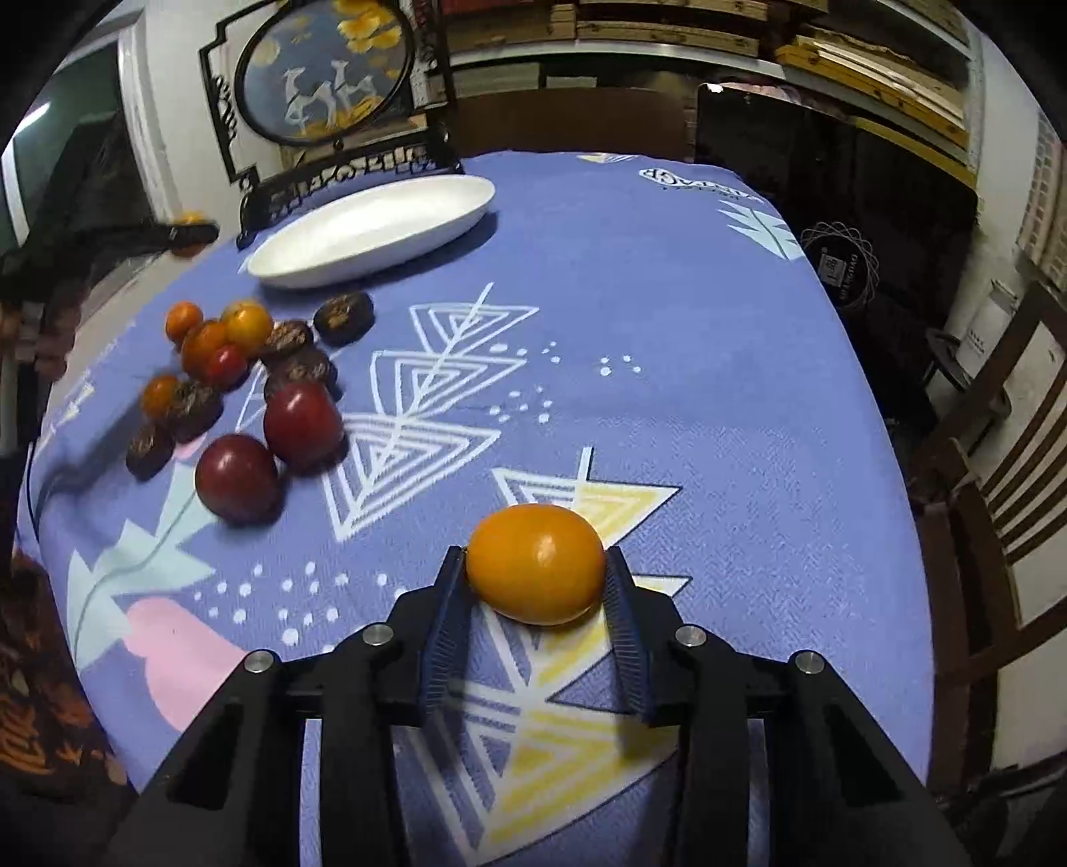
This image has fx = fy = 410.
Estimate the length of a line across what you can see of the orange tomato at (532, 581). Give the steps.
Actual size ≈ 3.4 cm
Edge pixels: (527, 624), (543, 504)
Apparent size = √((543 - 527)² + (624 - 504)²) = 121 px
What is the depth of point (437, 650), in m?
0.080
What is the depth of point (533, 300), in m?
0.239
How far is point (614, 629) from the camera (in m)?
0.101
